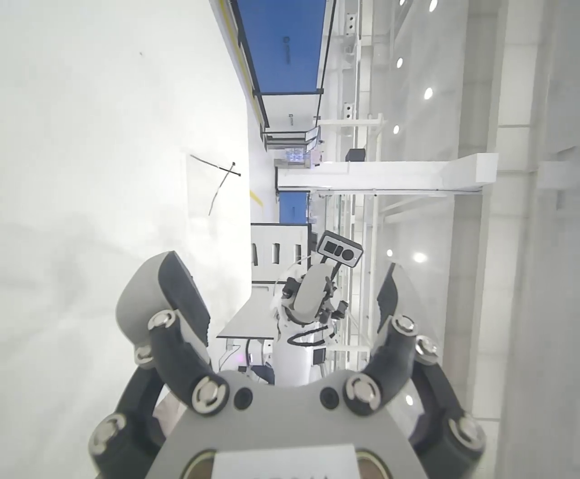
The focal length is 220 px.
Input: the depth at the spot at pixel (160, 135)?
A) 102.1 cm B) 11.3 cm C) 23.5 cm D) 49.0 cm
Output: C
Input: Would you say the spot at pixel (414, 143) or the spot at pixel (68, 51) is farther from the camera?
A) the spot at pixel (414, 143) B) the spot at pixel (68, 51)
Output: A
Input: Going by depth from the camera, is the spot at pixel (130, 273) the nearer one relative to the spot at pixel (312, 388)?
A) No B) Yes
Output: A
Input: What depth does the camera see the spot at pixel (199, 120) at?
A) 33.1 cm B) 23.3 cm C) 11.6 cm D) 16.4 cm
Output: A
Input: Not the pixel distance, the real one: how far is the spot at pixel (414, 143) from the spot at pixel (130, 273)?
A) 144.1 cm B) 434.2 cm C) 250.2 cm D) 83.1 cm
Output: B
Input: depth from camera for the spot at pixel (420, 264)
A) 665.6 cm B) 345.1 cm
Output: B
